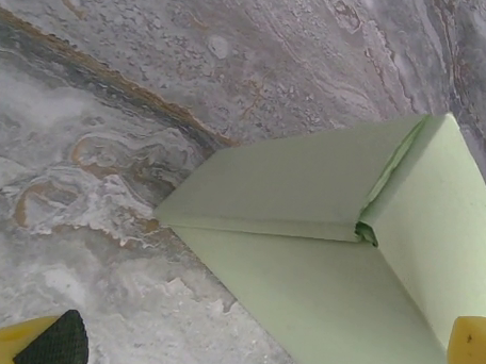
The pale light-green thin-card paper box seen at (360, 235) is positioned to the gripper's right.
Depth-wise, along the approach, the pale light-green thin-card paper box seen at (360, 235) lies in front of the fingers by 0.2 inches.
